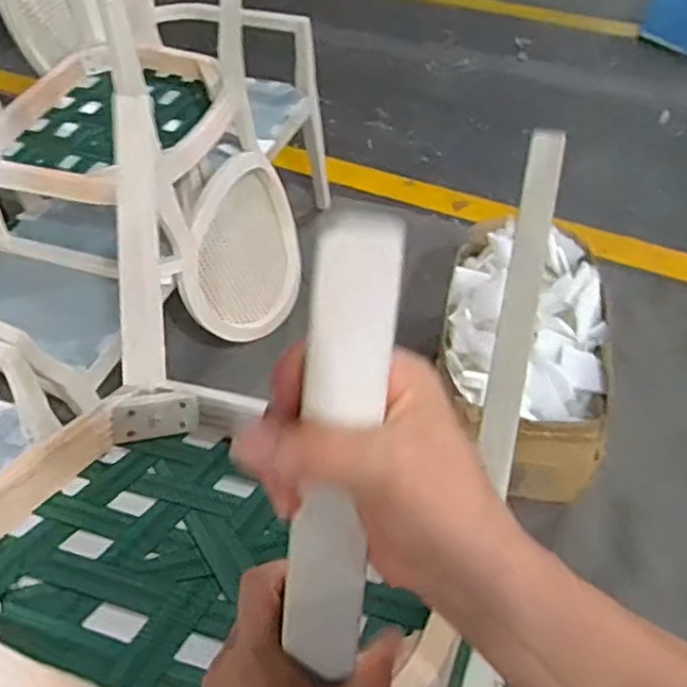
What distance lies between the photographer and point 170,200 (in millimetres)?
1384

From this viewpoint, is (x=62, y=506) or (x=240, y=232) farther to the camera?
(x=240, y=232)

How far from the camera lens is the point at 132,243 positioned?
0.854 meters

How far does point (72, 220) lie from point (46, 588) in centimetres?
128.0

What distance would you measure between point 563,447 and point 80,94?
1.366 meters

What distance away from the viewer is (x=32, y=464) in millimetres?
745

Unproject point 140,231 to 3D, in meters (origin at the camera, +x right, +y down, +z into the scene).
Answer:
(-0.256, -0.143, 0.855)

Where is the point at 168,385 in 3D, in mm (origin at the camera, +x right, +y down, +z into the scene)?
(-241, 56, 934)

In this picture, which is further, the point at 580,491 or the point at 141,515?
the point at 580,491

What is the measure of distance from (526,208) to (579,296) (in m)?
0.833

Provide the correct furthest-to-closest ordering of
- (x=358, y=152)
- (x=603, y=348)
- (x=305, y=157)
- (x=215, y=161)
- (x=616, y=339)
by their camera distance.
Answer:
(x=358, y=152)
(x=305, y=157)
(x=616, y=339)
(x=215, y=161)
(x=603, y=348)

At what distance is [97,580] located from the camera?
66.0 cm

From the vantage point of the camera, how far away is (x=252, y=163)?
162.8 cm

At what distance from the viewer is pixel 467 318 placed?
1501mm

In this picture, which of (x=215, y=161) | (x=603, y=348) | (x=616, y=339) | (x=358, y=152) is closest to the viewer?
(x=603, y=348)

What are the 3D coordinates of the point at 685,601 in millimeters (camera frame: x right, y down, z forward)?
(730, 548, 1452)

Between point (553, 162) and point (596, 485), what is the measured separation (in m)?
0.965

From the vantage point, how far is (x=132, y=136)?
0.823 metres

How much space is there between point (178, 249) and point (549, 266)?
842 millimetres

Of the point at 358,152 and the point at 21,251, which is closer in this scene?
the point at 21,251

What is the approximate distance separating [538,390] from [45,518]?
935mm

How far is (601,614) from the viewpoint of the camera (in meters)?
0.332

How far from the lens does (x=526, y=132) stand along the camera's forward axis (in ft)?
8.357
